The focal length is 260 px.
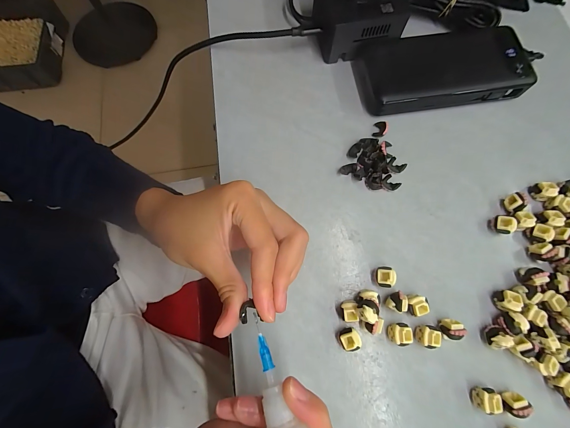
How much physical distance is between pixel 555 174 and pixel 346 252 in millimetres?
214

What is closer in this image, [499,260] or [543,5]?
[499,260]

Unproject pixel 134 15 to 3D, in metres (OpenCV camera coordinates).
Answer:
(-0.744, -0.979, 1.299)

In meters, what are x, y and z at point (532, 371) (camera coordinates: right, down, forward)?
(0.189, 0.120, 0.201)

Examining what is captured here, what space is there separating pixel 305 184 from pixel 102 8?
1701mm

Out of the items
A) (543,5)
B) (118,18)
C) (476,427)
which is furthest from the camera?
(118,18)

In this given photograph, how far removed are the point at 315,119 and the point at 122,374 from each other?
14.96 inches

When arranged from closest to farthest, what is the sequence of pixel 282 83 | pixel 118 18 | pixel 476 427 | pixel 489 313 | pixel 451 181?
pixel 476 427
pixel 489 313
pixel 451 181
pixel 282 83
pixel 118 18

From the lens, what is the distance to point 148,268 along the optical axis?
36.2 centimetres

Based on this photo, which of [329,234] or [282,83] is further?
[282,83]

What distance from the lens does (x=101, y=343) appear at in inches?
12.88

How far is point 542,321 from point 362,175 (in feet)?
0.580

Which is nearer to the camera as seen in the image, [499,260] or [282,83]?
[499,260]

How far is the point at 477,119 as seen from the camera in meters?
0.267

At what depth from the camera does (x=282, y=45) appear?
0.286m

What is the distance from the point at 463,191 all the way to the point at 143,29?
1643 mm

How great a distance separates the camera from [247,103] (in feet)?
0.885

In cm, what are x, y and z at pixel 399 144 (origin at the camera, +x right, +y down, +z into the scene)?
(11.1, -6.7, 25.4)

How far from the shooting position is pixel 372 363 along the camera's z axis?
204 millimetres

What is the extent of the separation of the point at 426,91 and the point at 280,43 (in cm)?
15.8

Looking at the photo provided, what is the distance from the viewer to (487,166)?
253mm

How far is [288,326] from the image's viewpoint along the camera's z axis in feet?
0.686

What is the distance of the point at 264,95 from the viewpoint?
0.273m
